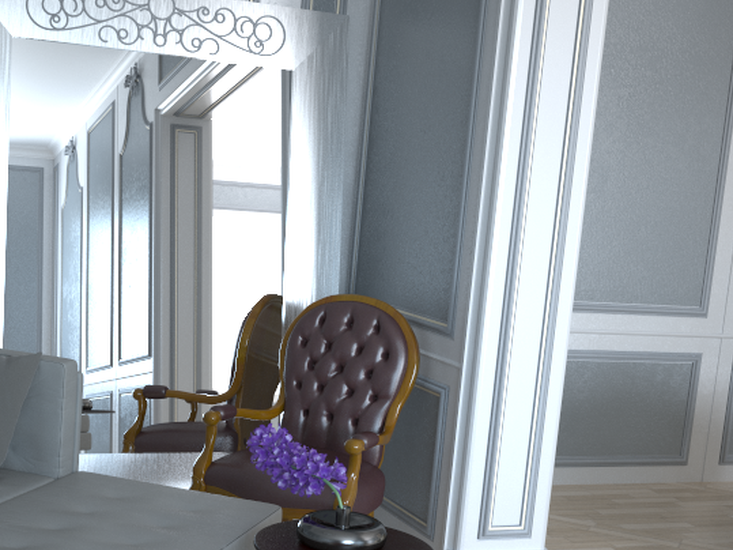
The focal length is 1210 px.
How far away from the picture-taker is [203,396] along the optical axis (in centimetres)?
421

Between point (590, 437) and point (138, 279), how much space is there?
215 centimetres

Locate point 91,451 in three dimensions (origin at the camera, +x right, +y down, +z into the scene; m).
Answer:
(-0.94, 0.60, 4.03)

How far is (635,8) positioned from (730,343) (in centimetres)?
153

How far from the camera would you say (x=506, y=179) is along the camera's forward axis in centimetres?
368

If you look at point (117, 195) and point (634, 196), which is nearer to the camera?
point (117, 195)

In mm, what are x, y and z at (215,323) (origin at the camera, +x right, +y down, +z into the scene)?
(-532, 170, 4225)

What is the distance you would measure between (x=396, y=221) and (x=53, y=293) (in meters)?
1.20

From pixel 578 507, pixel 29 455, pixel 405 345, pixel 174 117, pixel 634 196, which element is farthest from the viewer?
pixel 634 196

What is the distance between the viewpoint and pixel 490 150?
3.70 meters

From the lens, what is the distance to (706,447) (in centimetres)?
545

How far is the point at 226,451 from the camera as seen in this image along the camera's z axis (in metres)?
4.24

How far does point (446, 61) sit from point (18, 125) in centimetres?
142

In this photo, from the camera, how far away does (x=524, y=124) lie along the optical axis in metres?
3.68

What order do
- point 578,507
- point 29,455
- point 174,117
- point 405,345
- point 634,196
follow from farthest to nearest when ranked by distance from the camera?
point 634,196
point 578,507
point 174,117
point 405,345
point 29,455

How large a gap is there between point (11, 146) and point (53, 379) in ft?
3.71

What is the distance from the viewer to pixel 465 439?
3.75 metres

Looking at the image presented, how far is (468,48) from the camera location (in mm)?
3845

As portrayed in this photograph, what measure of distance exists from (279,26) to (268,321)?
1046mm

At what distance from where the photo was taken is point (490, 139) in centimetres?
370

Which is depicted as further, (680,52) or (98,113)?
(680,52)

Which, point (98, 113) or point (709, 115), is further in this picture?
point (709, 115)

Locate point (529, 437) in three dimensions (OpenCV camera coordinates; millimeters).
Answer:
(515, 514, 3824)
